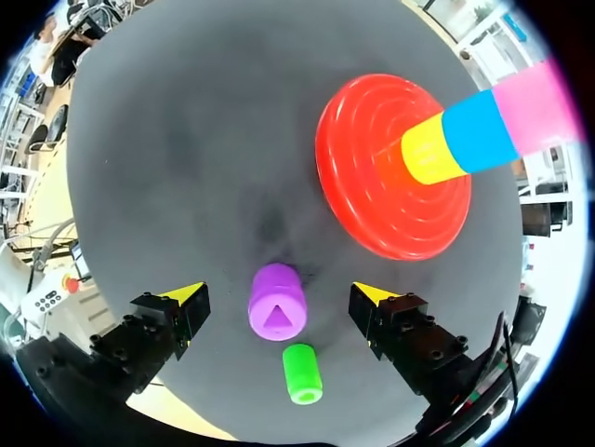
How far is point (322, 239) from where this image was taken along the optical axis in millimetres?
143

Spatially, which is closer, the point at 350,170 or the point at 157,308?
the point at 157,308

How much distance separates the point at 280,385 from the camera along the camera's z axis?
14.1 cm

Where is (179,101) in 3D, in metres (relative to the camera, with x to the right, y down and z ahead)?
(-0.097, -0.106, 0.137)

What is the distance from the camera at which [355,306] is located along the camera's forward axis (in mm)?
92

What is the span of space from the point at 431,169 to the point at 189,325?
169 millimetres

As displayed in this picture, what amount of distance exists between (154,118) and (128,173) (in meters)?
0.056

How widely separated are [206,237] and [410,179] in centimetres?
15.8

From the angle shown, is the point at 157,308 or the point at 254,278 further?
the point at 254,278

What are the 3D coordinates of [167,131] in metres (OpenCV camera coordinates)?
(-0.103, -0.074, 0.137)

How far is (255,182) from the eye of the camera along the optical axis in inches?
5.53

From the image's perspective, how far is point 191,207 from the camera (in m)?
0.138

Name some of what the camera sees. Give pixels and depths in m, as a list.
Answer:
- purple cylinder (277,302): 0.088 m

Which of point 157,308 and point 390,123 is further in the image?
point 390,123

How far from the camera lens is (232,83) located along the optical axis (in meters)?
0.139

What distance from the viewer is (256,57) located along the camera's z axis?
14.0cm

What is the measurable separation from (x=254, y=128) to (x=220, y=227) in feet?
0.263

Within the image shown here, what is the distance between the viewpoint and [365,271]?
0.472 feet
